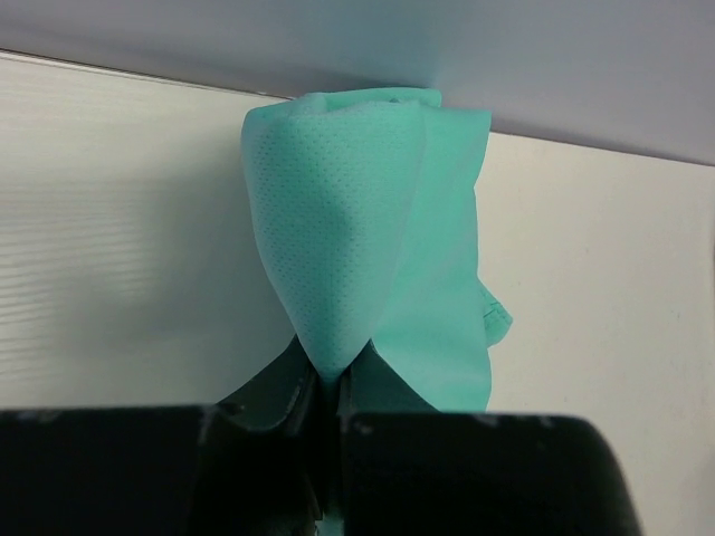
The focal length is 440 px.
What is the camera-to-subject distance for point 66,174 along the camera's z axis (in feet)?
0.579

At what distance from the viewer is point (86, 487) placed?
0.030m

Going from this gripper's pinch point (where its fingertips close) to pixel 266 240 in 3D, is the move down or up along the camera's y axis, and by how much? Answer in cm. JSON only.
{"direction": "up", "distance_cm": 2.4}

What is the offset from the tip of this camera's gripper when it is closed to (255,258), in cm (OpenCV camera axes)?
(-4.5, -2.4, 7.1)

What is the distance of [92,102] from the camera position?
18.1 cm

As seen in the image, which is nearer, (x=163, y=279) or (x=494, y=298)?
(x=163, y=279)

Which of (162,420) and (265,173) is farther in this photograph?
(265,173)

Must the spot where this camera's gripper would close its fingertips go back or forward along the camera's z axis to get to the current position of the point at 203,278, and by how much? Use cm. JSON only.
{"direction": "forward", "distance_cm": 5.7}

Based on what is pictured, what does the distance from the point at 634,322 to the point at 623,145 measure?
17.1 centimetres

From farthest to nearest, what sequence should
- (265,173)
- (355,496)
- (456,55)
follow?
(456,55), (265,173), (355,496)

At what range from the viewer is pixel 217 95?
0.209 metres

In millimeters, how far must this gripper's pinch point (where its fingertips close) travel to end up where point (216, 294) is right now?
86

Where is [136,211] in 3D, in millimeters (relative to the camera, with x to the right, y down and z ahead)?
(-95, -27, 190)

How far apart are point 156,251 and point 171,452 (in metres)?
0.182

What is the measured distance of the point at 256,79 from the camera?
0.208 metres

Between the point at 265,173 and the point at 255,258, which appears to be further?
the point at 255,258

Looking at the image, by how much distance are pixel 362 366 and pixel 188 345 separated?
13.3cm

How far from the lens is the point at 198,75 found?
19.9 centimetres

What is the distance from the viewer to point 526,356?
1.106 ft

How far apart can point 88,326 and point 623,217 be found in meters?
0.446

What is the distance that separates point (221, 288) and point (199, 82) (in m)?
0.098

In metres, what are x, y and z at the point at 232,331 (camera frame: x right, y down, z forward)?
(-0.059, 0.028, 0.214)

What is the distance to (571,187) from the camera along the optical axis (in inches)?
14.60

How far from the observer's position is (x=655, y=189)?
45.5 centimetres

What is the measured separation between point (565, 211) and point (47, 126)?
1.170 feet

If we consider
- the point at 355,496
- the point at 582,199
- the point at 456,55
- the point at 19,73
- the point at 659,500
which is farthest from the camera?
the point at 659,500

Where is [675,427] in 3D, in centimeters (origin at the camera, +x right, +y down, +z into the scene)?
(35.4, 17.1, 48.0)
